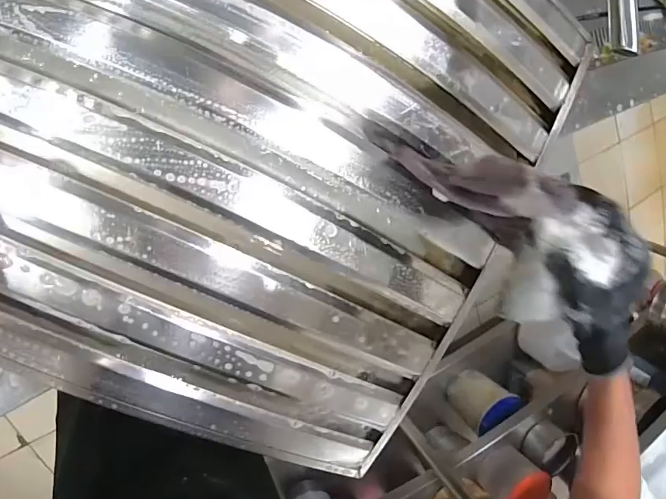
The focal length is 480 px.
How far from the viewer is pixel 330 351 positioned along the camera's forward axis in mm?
513

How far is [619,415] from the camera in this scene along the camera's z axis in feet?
1.115

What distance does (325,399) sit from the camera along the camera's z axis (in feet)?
1.705

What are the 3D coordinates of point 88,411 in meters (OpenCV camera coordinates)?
(-0.331, 0.217, 0.559)

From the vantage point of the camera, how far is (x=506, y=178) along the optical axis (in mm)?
356

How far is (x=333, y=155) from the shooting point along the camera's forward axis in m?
0.450

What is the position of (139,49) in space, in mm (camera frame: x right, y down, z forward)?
(-160, -179, 363)

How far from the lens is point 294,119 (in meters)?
0.427

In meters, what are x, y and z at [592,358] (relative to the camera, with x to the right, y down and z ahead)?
(0.216, 0.081, 0.341)

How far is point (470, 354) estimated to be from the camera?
5.075 ft

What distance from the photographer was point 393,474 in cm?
156.6

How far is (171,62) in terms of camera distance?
14.81 inches
